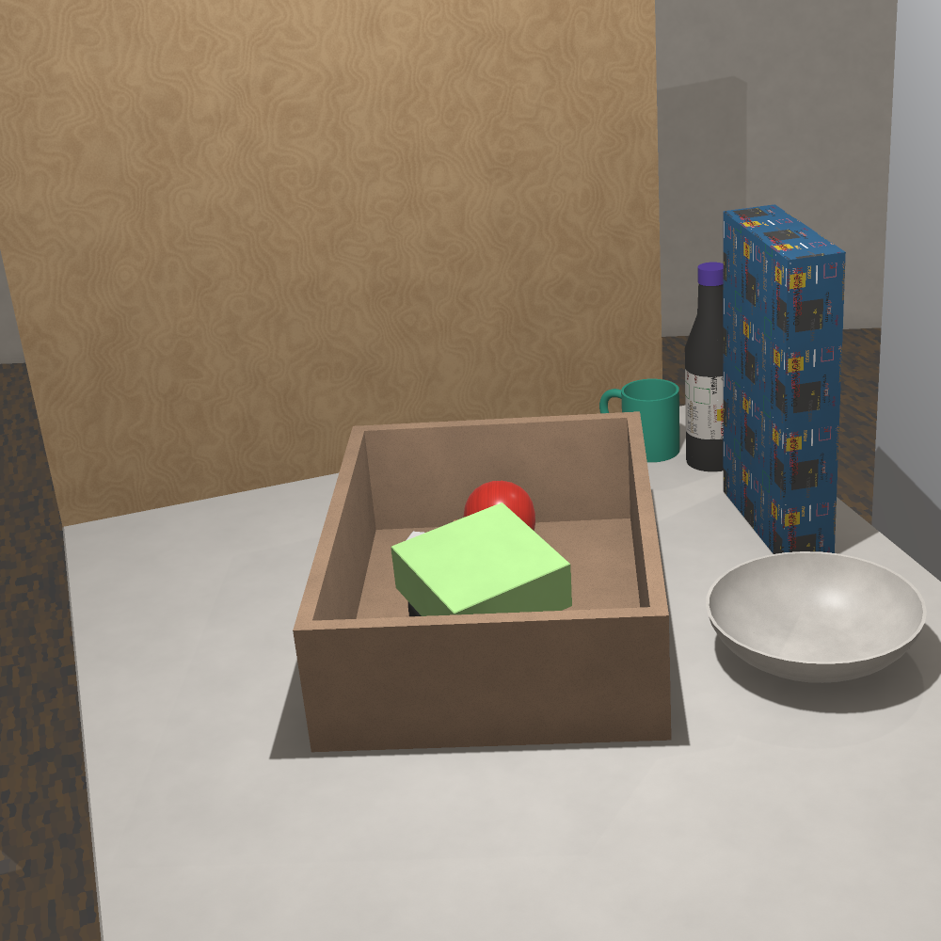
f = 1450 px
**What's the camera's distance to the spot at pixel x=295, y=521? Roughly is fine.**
That's 5 ft.

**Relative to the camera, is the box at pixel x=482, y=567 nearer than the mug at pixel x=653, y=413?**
Yes

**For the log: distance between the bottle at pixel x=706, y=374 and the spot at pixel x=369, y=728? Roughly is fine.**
About 2 ft.

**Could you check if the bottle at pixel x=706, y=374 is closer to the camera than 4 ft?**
No

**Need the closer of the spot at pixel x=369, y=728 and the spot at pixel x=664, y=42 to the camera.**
The closer one is the spot at pixel x=369, y=728.

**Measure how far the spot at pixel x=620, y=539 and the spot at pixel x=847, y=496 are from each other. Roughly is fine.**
Estimated: 7 ft.

